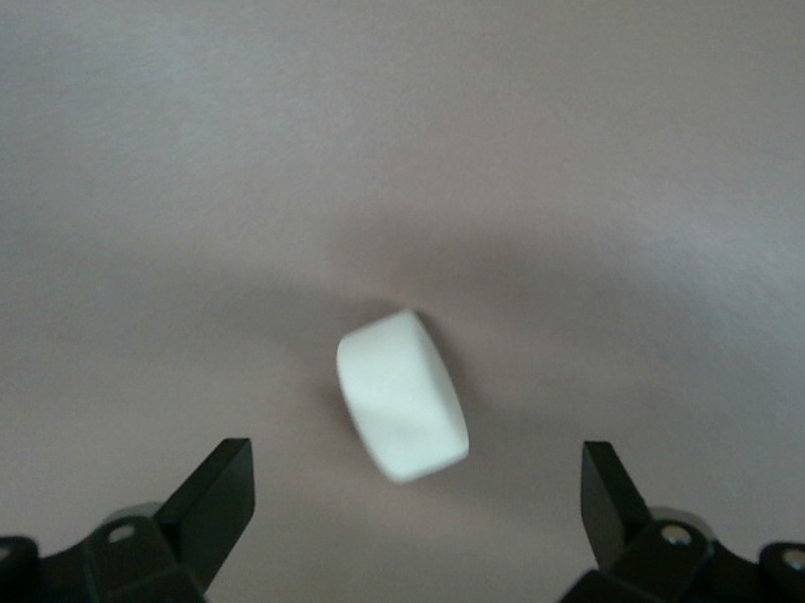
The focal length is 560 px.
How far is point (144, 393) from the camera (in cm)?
23.2
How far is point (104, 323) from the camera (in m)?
0.227
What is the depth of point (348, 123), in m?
0.223
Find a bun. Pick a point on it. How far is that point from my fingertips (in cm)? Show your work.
Where the fingertips would meet: at (416, 474), depth ~ 16.4 cm
Bun: at (403, 394), depth ~ 20.8 cm
Forward = object depth - fingertip depth = 20.8 - 16.4 = 4.4 cm
Right of the fingertips ~ -0.8 cm
Down from the fingertips ~ -1.3 cm
Total distance = sqrt(forward**2 + right**2 + down**2) = sqrt(4.4**2 + (-0.8)**2 + (-1.3)**2) = 4.7 cm
